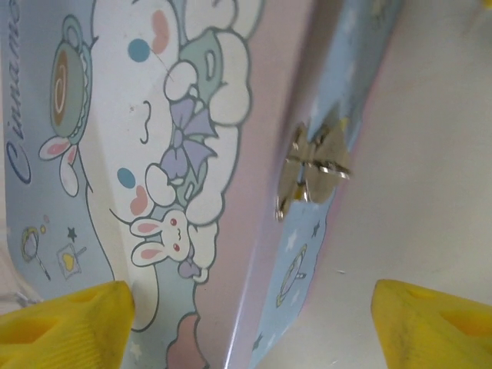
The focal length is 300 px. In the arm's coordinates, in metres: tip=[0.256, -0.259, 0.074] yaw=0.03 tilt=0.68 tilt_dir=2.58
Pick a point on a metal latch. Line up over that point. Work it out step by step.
Metal latch: at (320, 159)
Where the gripper would land: (252, 295)
Offset right in the image ≈ 0.017 m
Offset up in the image ≈ 0.043 m
Image right, in the arm's axes = (cos(yaw), sin(yaw)) = (cos(0.03), sin(0.03)) = (1.000, 0.030)
Image up, in the arm's axes = (-sin(yaw), cos(yaw)) = (-0.030, 1.000)
Move = offset right * image right + offset up * image up = 0.017 * (1.000, 0.030) + 0.043 * (-0.030, 1.000) = (0.016, 0.044) m
Goal = tip + move = (0.256, -0.259) + (0.016, 0.044) = (0.272, -0.215) m
Length of the move = sqrt(0.016^2 + 0.044^2) = 0.047 m
Lined up before moving (within 0.02 m)? 0.047 >= 0.02, so no
